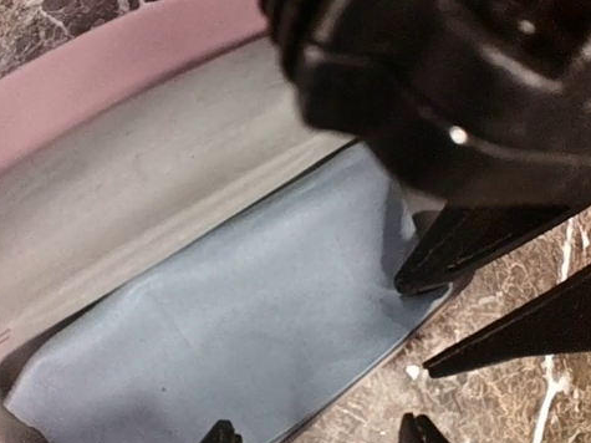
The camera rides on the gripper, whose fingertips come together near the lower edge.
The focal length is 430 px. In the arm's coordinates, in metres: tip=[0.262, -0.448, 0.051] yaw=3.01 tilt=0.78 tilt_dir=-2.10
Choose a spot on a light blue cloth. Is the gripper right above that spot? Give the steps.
Light blue cloth: pixel (264, 320)
Where the gripper would land: (289, 416)
Gap right in the picture ≈ -0.008 m
Gap up in the picture ≈ 0.029 m
Picture right, in the arm's axes = (cos(yaw), sin(yaw)) = (cos(3.01), sin(3.01)) = (-0.991, 0.131)
Picture up, in the arm's axes = (-sin(yaw), cos(yaw)) = (-0.131, -0.991)
Move = gap right × picture right + gap up × picture up = -0.008 × (-0.991, 0.131) + 0.029 × (-0.131, -0.991) = (0.004, -0.030) m
Goal = tip + move = (0.262, -0.448) + (0.004, -0.030) = (0.266, -0.478) m
Distance to move = √(0.004² + (-0.030)²) = 0.030 m
Lined up (within 0.02 m)? 0.030 ≥ 0.02, so no
